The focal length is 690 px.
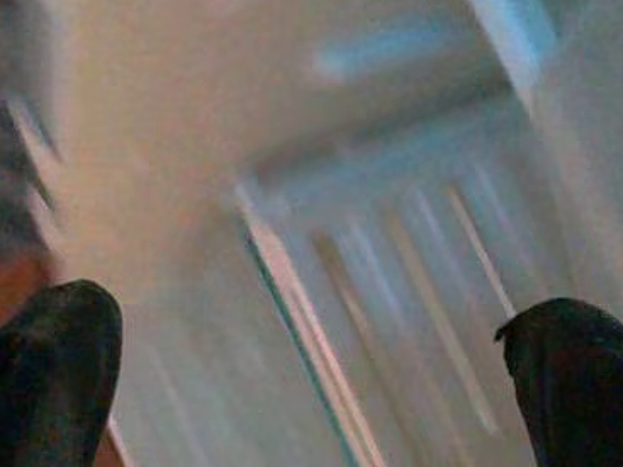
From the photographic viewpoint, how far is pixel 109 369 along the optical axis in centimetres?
9.4

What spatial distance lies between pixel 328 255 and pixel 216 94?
3.60 inches

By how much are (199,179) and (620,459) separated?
19.0 cm

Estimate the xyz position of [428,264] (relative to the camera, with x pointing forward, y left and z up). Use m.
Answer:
(0.264, -0.044, -0.012)

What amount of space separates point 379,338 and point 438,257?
40 mm

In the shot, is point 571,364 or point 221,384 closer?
point 571,364

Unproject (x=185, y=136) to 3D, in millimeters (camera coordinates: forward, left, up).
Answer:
(202, 37, 28)

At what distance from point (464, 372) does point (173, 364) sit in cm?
24.2

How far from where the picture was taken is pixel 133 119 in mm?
177

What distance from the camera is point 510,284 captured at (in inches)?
10.65

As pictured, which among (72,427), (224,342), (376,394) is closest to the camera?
(72,427)

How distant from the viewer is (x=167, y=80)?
0.532ft

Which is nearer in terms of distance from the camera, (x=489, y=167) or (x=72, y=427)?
(x=72, y=427)

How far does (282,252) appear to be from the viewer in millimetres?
249

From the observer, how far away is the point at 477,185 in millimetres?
275

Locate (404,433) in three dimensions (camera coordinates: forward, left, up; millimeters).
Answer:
(247, -33, -72)

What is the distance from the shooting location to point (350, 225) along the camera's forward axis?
0.849 feet

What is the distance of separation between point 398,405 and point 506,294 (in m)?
0.06

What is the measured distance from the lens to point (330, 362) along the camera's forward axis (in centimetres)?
24.6

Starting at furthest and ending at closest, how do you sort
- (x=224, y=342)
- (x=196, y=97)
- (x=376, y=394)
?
(x=224, y=342)
(x=376, y=394)
(x=196, y=97)

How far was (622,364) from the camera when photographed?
0.261ft

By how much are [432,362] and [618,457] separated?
0.18 metres

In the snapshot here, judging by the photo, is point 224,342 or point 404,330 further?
point 224,342
